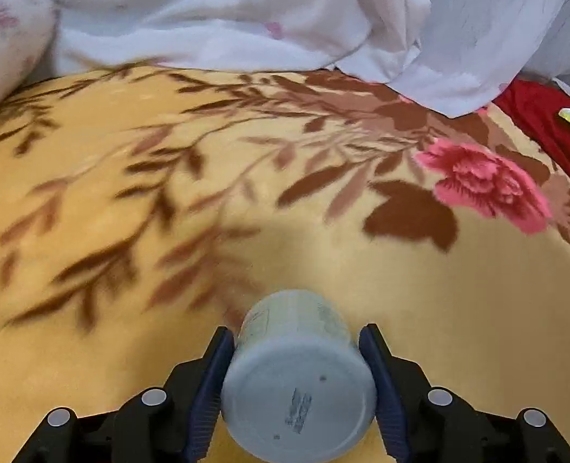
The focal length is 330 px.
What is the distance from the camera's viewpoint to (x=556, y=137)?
0.436 metres

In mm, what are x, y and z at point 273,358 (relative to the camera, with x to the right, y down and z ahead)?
(-3, 35, 89)

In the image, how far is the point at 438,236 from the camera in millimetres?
272

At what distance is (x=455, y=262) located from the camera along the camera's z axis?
0.819ft

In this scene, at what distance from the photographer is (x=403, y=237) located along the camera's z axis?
0.264m

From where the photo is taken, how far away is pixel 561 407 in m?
0.126

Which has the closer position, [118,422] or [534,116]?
[118,422]

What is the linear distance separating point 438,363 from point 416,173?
0.725 feet

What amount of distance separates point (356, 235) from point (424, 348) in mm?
108

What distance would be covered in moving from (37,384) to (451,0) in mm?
721

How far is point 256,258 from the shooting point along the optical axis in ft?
0.752

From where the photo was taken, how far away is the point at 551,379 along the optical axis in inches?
5.65

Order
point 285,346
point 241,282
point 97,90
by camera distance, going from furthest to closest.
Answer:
point 97,90, point 241,282, point 285,346

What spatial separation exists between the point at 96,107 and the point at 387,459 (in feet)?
1.532

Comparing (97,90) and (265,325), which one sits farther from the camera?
(97,90)

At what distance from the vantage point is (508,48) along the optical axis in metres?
0.405

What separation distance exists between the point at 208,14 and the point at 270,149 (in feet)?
1.028

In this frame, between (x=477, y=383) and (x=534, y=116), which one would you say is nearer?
(x=477, y=383)

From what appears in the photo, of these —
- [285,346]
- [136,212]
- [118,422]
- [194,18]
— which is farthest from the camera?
[194,18]

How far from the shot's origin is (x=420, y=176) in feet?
1.079

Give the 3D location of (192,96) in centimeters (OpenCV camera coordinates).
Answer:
(-12.1, -17.8, 39.8)

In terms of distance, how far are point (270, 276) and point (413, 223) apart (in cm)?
14.1

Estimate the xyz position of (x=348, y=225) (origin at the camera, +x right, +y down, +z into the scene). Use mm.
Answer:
(51, -5, 265)
